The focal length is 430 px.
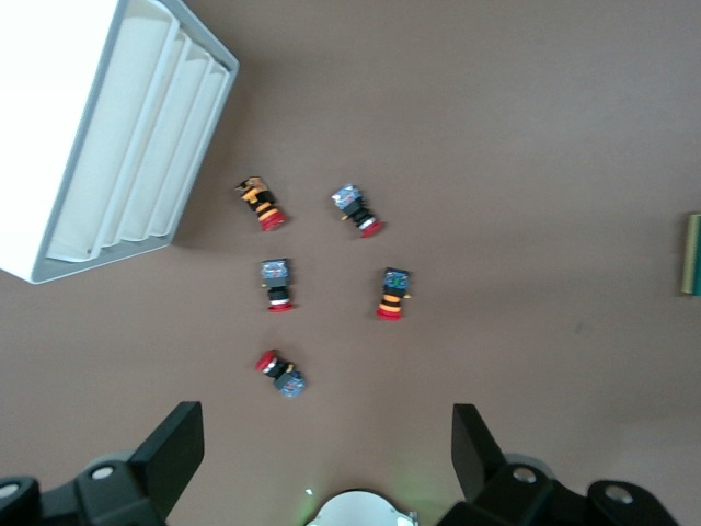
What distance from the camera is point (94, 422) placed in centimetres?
70.4

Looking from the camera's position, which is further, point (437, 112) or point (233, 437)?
point (233, 437)

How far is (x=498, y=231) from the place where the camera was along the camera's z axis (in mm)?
642

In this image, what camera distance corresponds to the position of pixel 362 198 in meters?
0.633

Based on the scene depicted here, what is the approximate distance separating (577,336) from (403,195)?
0.358m

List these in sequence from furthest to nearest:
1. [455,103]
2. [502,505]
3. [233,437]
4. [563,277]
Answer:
[233,437]
[563,277]
[455,103]
[502,505]

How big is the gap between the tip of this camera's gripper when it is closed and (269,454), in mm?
618

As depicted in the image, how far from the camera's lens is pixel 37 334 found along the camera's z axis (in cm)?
67.7

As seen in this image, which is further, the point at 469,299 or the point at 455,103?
the point at 469,299

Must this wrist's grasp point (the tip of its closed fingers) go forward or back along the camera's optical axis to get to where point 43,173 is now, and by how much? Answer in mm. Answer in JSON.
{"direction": "forward", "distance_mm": 198}

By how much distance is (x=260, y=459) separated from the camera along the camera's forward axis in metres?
0.714

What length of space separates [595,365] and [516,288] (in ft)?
0.614

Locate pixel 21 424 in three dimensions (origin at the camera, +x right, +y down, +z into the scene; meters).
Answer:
(-0.557, 0.263, 0.705)

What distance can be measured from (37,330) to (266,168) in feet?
1.494

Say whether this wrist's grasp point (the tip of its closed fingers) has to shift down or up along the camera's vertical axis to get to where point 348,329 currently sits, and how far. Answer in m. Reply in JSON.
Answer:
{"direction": "down", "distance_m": 0.035}

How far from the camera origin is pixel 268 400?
695mm

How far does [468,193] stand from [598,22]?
0.957 feet

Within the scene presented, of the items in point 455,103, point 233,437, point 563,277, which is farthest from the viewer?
point 233,437

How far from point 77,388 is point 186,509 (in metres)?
0.279

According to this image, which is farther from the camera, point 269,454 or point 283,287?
point 269,454

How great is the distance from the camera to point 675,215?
0.637 m

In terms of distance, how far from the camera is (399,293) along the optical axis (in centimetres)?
63.3

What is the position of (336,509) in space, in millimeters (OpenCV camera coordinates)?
(-28, 401, 701)

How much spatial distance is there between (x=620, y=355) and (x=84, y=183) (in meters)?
0.771

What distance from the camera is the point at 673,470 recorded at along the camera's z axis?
71.4cm

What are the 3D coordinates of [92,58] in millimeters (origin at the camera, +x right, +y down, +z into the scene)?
(-215, -172, 346)

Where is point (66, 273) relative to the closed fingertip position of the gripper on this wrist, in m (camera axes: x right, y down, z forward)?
(-0.273, -0.057, 0.250)
